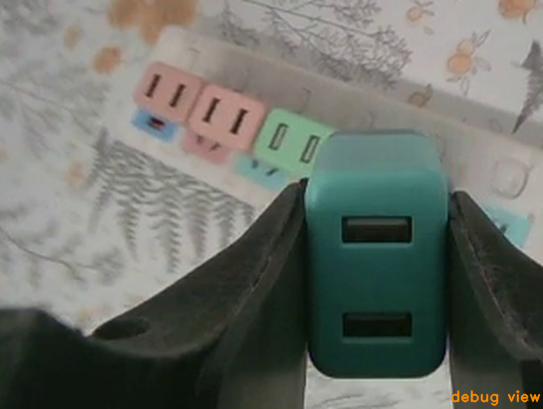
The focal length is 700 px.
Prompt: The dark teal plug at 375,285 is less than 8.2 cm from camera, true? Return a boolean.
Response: false

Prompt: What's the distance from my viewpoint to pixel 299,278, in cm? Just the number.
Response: 10.3

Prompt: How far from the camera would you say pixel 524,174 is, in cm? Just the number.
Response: 29.7

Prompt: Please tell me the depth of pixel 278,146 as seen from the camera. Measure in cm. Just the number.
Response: 31.5

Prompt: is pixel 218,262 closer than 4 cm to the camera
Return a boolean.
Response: false

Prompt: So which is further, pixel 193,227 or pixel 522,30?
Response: pixel 193,227

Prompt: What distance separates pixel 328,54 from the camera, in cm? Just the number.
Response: 40.3

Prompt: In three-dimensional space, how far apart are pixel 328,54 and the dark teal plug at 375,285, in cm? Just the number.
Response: 30.0

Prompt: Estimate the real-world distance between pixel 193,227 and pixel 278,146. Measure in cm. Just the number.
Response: 13.0

